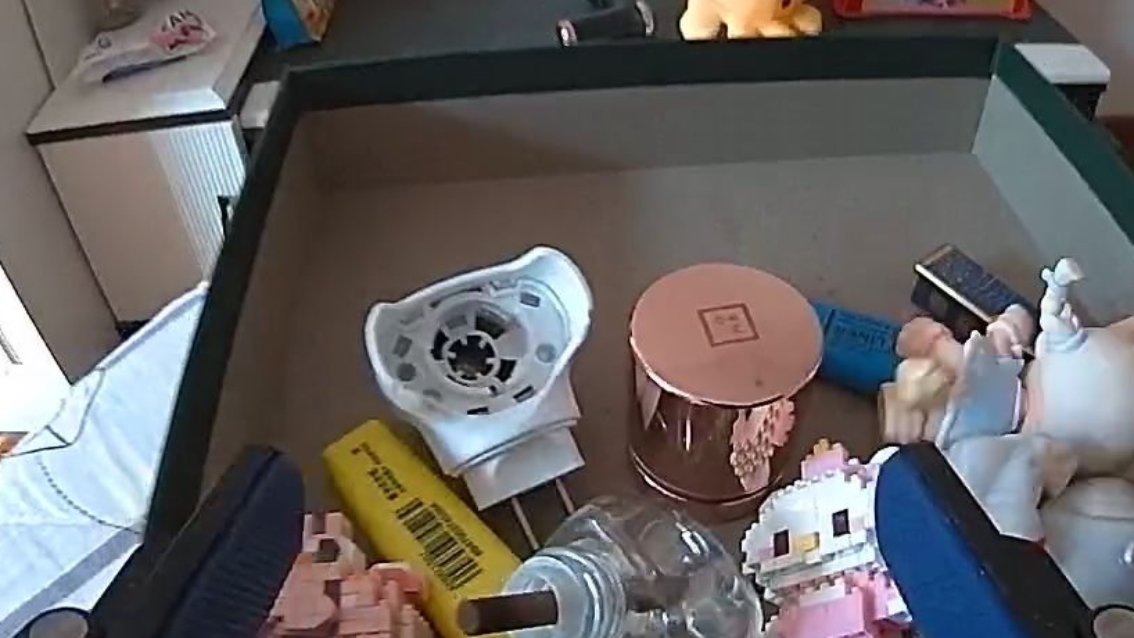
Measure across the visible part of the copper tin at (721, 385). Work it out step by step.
Real size ≈ 4.0 cm
Edges: (631, 358), (797, 409)
Apparent size = √((797 − 631)² + (409 − 358)²) = 174 px
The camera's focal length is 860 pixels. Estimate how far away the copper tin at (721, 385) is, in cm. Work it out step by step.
Distance = focal length × real size ÷ apparent size = 860 × 4.0 ÷ 174 = 19.8 cm
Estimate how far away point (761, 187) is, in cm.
31.9
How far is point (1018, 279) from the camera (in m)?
0.28
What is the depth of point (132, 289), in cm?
110.6
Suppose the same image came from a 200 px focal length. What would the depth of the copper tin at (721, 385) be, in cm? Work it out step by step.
Distance = focal length × real size ÷ apparent size = 200 × 4.0 ÷ 174 = 4.6 cm
